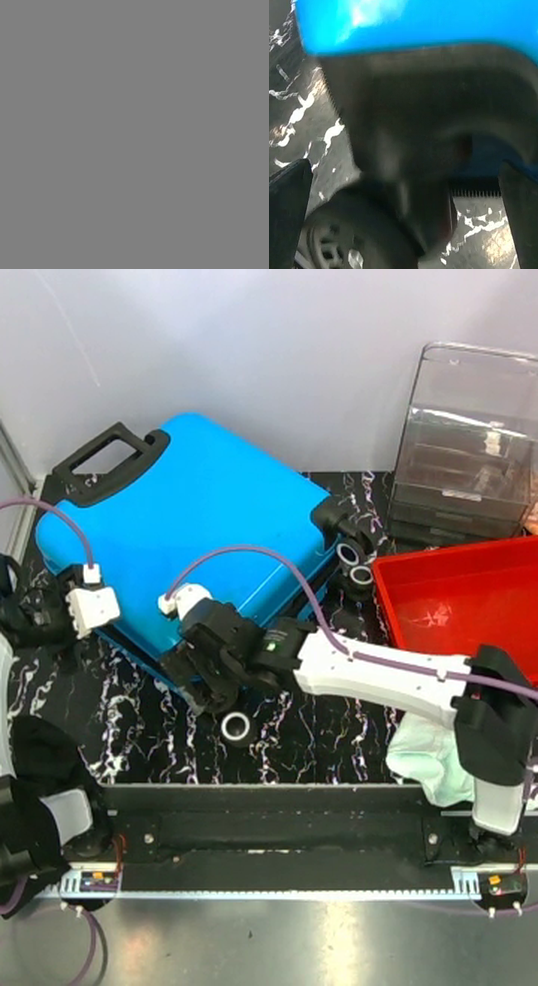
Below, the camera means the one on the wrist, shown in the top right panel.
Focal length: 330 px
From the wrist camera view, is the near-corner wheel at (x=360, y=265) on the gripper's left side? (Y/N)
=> Y
